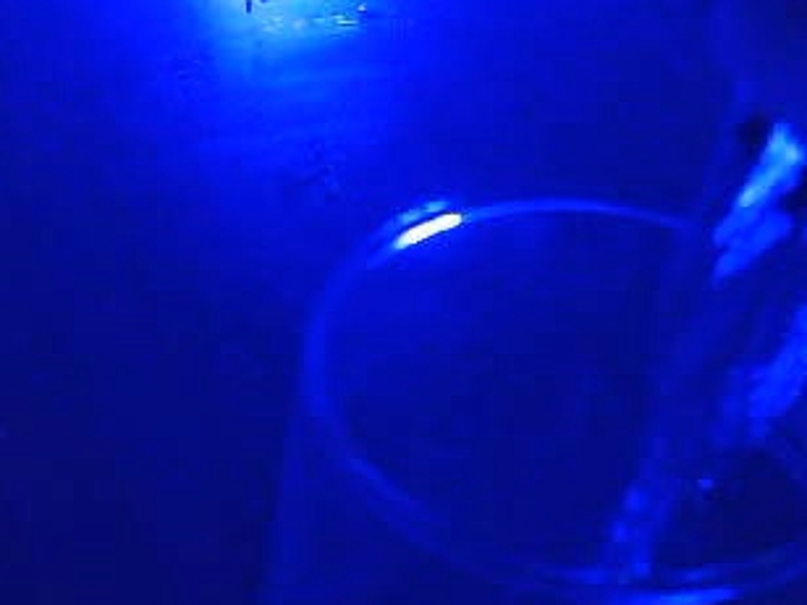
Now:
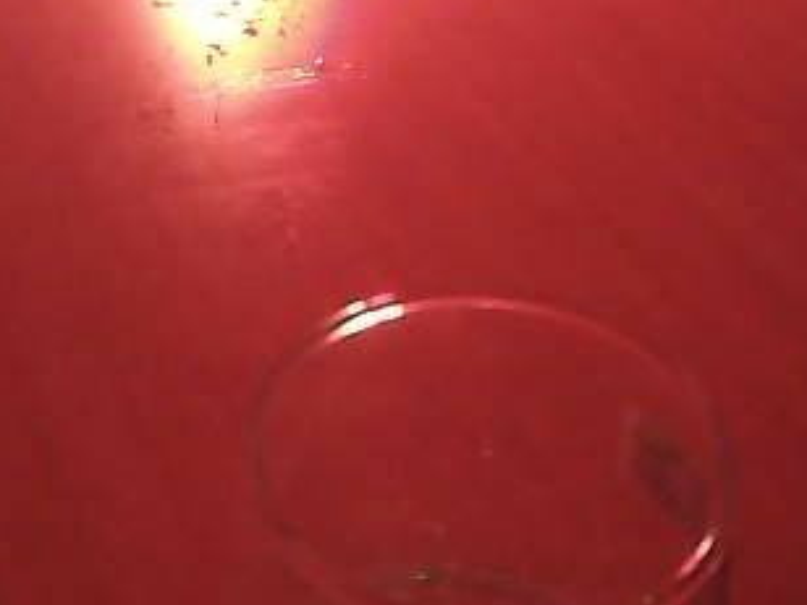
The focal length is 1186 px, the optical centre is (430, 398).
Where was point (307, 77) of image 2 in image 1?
[350, 24]
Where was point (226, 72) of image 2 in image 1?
[266, 18]
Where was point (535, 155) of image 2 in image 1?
[591, 105]
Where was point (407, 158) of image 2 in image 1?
[456, 108]
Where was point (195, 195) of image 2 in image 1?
[233, 145]
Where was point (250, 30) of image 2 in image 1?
out of view
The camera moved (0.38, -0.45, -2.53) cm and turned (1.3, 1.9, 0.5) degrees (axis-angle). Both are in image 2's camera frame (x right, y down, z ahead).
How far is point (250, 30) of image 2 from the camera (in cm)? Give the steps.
Same point in image 1: out of view, so can't triangulate
Estimated depth ≈ 64.9 cm
